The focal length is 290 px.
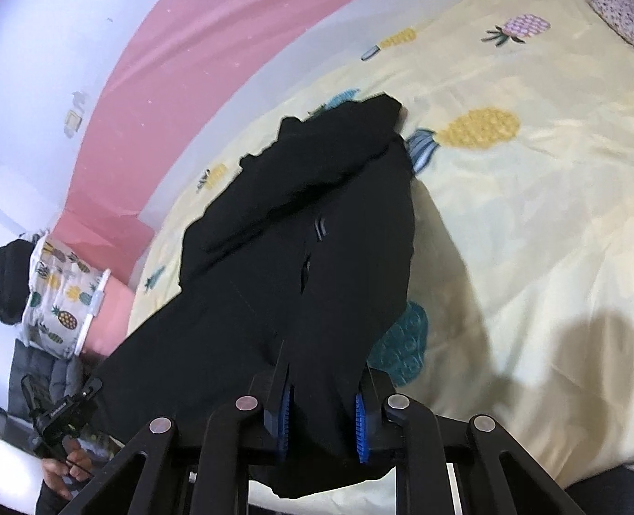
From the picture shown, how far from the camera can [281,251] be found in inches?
15.18

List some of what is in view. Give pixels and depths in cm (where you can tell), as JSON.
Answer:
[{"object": "pineapple-print pillow", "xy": [62, 298]}, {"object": "sheet", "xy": [552, 207], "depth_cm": 19.1}]

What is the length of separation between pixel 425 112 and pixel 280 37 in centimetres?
59.3

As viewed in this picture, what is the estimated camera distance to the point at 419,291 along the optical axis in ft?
0.82

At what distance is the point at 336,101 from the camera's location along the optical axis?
0.64 meters

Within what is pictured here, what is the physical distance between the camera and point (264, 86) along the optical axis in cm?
80.6

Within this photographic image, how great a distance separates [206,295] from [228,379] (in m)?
0.19

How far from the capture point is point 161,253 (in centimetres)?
98.9

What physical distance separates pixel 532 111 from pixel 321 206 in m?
0.33

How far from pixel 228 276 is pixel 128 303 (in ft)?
3.07

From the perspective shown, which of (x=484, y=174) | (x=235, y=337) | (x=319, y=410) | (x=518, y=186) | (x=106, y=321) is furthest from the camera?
(x=106, y=321)

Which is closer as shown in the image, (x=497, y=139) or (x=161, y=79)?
(x=497, y=139)

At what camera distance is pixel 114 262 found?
1396mm

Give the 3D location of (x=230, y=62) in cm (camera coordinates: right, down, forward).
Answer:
(-27.7, -63.6, 73.1)

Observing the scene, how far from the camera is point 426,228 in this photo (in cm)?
28.3

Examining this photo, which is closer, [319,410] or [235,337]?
[319,410]

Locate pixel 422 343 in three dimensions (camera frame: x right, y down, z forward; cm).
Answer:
(8.9, 7.2, 22.0)

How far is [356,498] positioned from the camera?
167mm
